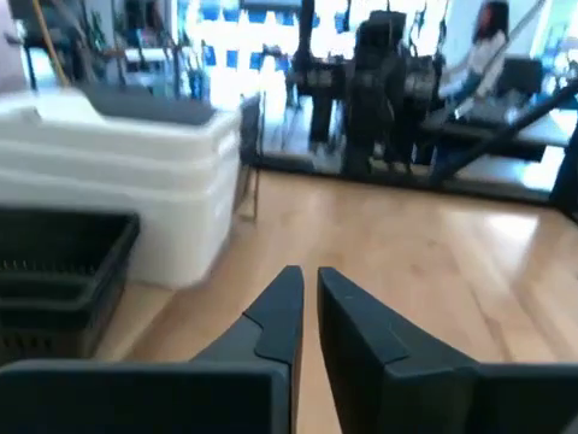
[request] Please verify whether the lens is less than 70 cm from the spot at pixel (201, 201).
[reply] yes
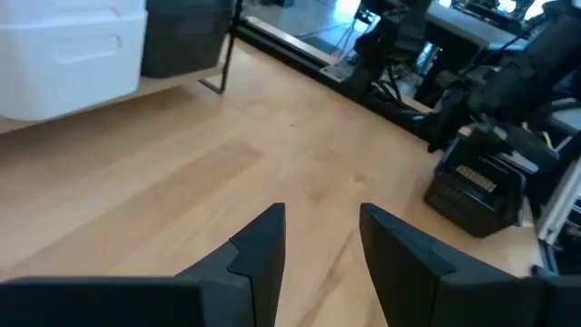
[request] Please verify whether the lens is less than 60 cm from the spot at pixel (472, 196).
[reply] yes
